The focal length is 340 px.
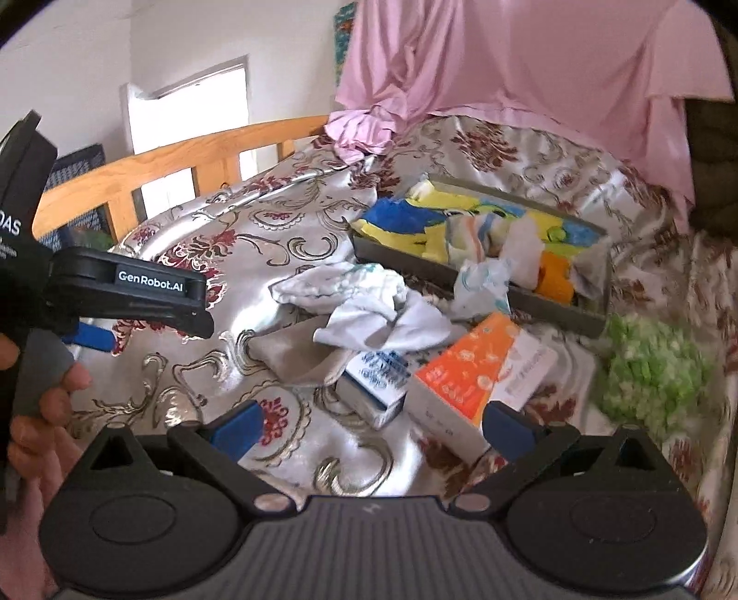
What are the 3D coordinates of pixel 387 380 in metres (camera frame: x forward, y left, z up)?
(0.262, -0.011, -0.045)

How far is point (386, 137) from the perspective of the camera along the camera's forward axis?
2.634 ft

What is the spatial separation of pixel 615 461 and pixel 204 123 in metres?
2.035

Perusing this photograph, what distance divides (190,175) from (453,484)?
0.630 metres

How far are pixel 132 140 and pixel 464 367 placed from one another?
151.2cm

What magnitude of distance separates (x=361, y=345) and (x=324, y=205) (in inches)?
12.35

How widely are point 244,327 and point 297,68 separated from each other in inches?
52.92

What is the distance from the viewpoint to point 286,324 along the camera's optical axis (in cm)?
33.8

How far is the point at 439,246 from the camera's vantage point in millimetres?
433

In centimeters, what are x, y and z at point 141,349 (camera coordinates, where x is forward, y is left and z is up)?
(24.7, 20.1, -2.4)

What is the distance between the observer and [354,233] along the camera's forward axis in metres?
0.467

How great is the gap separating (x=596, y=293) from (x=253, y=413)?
403mm

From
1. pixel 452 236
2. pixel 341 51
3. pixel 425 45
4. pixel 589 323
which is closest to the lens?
pixel 589 323

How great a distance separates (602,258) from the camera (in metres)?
0.348

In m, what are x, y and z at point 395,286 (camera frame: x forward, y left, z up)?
(0.311, -0.021, 0.032)

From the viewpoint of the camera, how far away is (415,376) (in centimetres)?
24.6

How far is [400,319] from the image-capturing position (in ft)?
0.984

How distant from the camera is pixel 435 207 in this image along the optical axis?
0.570 m

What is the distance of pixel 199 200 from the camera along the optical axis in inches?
19.21

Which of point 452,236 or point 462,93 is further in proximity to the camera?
point 462,93

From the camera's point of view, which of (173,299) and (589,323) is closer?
(173,299)

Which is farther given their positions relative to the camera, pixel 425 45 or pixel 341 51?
pixel 341 51

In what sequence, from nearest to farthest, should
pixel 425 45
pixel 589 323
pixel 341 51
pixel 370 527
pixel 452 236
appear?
pixel 370 527, pixel 589 323, pixel 452 236, pixel 425 45, pixel 341 51
